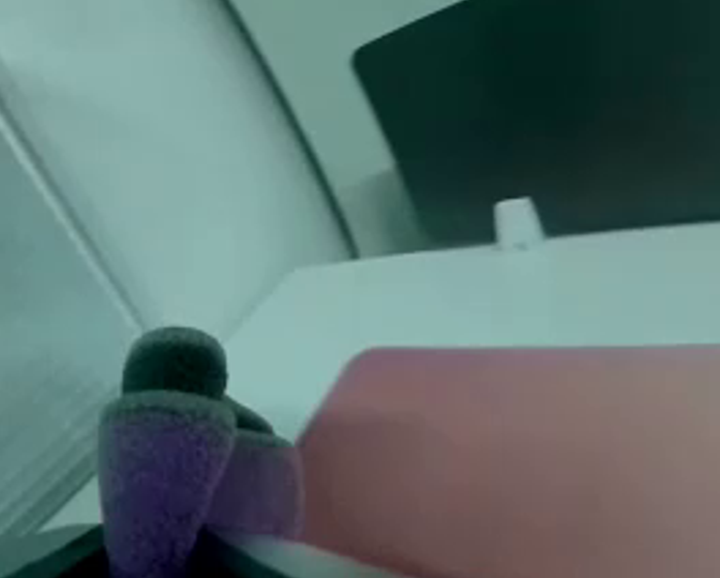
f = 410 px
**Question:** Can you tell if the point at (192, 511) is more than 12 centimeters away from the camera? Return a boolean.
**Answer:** False

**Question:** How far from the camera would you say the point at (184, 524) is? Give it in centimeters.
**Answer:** It's 7.5 centimeters away.

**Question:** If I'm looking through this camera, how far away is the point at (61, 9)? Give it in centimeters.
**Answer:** I'd say 39.4 centimeters.

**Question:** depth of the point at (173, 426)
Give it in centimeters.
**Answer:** Approximately 7.6 centimeters.

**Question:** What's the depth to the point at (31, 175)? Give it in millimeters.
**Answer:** That's 371 millimeters.

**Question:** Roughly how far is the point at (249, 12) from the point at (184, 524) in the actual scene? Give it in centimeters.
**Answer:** They're about 75.1 centimeters apart.

